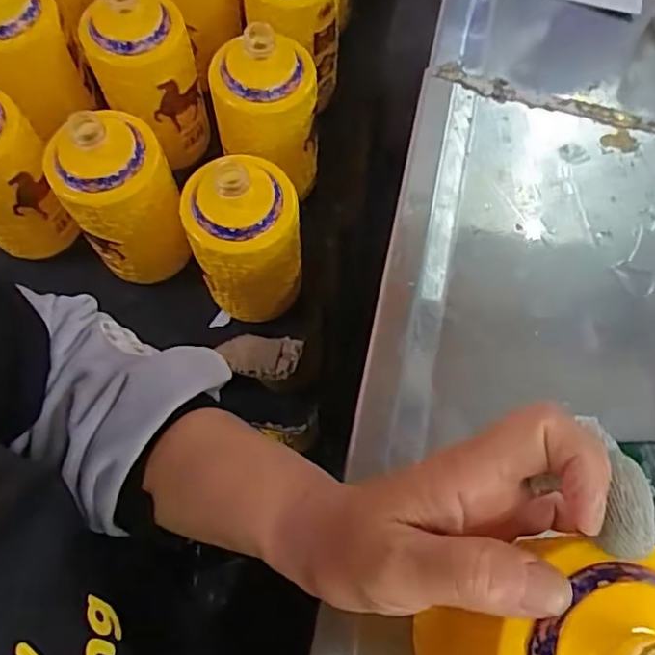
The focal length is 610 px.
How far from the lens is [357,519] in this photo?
8.78 inches

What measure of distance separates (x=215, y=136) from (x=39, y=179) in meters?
0.204

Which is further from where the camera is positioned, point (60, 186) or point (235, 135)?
point (235, 135)

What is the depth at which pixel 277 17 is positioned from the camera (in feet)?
1.843

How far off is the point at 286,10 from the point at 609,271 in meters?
0.362

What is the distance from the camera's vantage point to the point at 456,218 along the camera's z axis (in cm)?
44.3

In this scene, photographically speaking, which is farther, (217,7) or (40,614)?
(217,7)

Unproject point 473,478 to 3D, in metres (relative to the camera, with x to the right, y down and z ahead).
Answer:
(0.052, 0.053, 0.215)

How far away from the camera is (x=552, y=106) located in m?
0.489

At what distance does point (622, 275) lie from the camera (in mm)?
432

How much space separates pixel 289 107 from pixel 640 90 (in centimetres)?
34.3

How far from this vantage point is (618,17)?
538mm

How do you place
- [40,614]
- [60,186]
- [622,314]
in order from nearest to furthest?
1. [40,614]
2. [622,314]
3. [60,186]

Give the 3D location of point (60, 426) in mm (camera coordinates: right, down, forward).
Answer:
(-132, 49, 305)

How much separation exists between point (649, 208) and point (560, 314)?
11.8cm

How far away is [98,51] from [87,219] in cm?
14.8

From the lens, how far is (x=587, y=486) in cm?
19.7

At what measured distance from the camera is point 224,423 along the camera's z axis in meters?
0.302

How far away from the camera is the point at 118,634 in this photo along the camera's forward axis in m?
0.273

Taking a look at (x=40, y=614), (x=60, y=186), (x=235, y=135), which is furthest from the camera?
(x=235, y=135)

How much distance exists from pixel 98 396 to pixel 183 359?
0.162 feet

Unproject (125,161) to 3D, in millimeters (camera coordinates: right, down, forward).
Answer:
(-152, -125, 468)

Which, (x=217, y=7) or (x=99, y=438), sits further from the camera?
(x=217, y=7)
